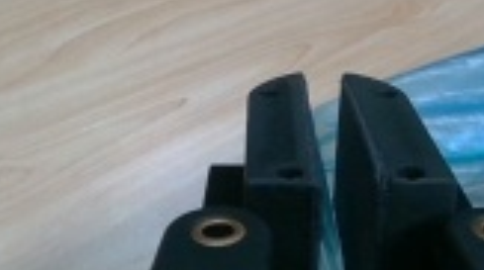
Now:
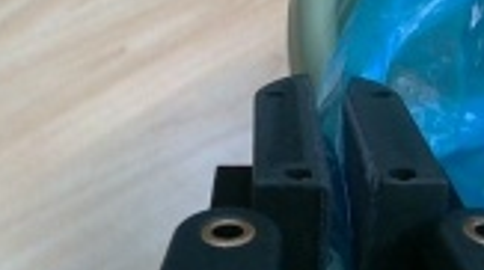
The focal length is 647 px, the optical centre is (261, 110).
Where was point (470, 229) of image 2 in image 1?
on the gripper
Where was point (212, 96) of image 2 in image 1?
hidden
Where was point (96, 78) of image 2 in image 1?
[155, 130]
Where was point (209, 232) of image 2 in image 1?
on the gripper
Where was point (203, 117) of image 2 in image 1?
hidden
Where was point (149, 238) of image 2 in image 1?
out of view
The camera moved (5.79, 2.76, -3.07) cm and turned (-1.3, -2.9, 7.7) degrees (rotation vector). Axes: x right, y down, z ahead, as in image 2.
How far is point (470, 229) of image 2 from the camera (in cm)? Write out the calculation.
Match in image 1: it moves with the camera, so can't triangulate
Depth ≈ 7.5 cm
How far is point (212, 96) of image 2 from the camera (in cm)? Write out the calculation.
Match in image 1: hidden, so can't triangulate
Depth ≈ 37.5 cm
